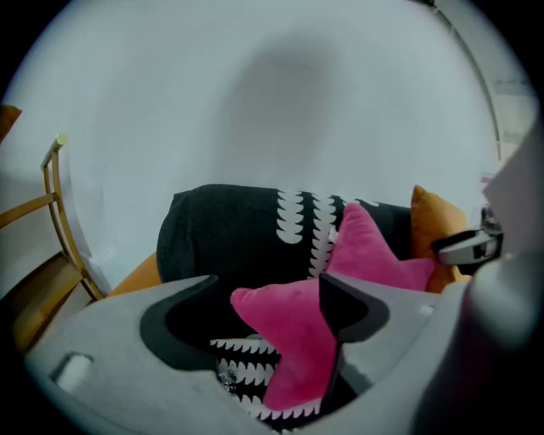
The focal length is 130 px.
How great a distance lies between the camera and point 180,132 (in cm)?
21.1

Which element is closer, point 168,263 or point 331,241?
point 168,263

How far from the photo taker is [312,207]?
0.231 meters

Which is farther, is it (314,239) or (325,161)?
(325,161)

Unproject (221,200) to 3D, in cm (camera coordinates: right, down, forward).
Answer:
(-9.0, -2.8, 21.8)

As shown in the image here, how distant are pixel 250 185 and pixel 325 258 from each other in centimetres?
21.0

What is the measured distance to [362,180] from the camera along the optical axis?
0.270 m

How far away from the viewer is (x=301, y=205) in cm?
23.1

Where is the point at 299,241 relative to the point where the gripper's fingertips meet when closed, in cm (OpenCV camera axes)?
(4.1, -0.9, 11.4)

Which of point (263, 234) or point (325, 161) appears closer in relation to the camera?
point (263, 234)

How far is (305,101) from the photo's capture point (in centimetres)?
20.8

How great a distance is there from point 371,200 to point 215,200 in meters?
0.363

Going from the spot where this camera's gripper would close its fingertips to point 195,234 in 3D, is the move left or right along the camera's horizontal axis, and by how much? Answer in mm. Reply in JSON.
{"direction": "left", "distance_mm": 142}

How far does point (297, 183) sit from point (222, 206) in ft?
0.518

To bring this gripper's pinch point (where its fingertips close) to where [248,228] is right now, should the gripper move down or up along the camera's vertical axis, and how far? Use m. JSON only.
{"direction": "up", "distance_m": 0.032}

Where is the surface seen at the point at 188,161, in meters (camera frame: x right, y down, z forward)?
(-0.180, -0.119, 0.233)

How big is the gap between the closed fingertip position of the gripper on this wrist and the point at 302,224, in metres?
0.129

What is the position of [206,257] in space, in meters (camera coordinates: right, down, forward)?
(-0.114, 0.072, 0.205)

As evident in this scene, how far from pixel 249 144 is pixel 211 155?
82 millimetres

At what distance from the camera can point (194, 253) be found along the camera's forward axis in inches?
7.81

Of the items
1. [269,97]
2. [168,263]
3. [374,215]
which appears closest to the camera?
[168,263]

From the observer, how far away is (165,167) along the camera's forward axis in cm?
23.1

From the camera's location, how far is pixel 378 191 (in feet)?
0.919

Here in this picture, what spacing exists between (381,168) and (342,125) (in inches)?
5.98

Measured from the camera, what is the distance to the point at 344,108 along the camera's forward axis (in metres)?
0.212

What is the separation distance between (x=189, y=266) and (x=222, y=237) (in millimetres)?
75

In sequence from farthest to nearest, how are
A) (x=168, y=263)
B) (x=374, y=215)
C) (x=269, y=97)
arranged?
(x=374, y=215) → (x=269, y=97) → (x=168, y=263)
